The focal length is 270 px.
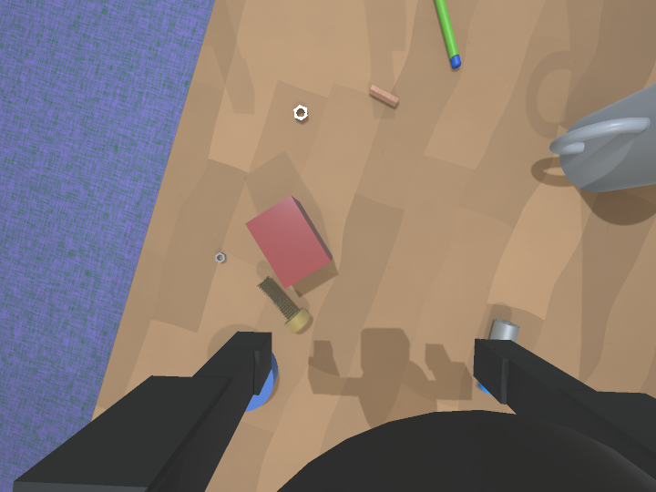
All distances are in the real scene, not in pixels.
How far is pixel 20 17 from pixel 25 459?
162.5cm

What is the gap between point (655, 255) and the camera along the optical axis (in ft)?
0.86

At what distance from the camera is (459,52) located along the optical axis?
26.3cm

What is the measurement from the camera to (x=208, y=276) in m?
0.29

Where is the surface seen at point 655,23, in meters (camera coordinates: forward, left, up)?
(0.253, -0.308, 0.209)

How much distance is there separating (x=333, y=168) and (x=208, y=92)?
152 mm

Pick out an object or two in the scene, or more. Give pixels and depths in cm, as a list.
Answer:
- mug [613,151]: 21.3 cm
- nut [218,257]: 28.4 cm
- pen [448,34]: 25.5 cm
- bolt [286,307]: 26.7 cm
- block [289,240]: 23.3 cm

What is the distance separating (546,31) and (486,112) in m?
0.09

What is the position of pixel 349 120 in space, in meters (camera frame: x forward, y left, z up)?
(0.272, -0.022, 0.127)

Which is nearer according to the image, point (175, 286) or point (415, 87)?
point (415, 87)

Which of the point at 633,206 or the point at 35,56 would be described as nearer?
the point at 633,206

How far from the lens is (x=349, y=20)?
0.877 ft

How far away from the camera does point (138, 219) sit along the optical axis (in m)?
0.96

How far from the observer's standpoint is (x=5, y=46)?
95.3 cm

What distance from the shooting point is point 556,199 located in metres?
0.27

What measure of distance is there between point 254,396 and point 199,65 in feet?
1.13

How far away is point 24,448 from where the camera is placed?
1028 millimetres

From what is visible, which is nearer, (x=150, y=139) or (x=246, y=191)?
(x=246, y=191)
